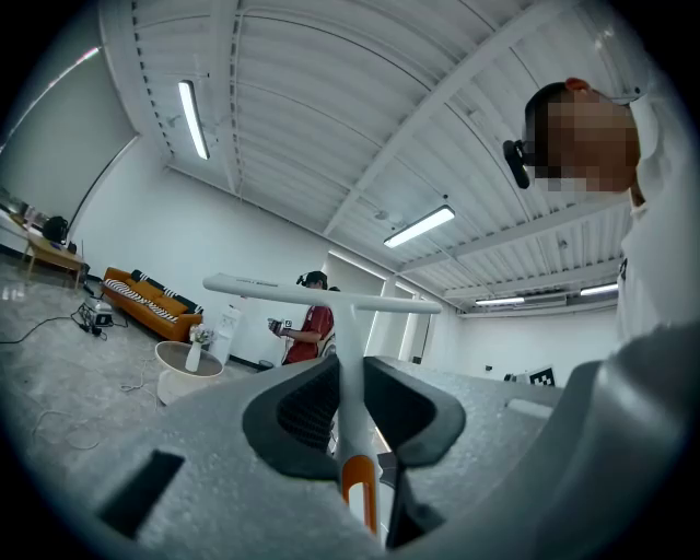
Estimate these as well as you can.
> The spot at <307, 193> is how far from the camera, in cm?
244.3cm
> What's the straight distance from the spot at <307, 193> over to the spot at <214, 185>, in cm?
195.6cm
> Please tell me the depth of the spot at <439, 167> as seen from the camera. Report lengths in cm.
143.2cm
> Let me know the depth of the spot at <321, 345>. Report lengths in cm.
124.2cm
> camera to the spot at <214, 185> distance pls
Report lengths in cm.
239.7cm
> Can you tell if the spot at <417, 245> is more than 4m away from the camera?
No
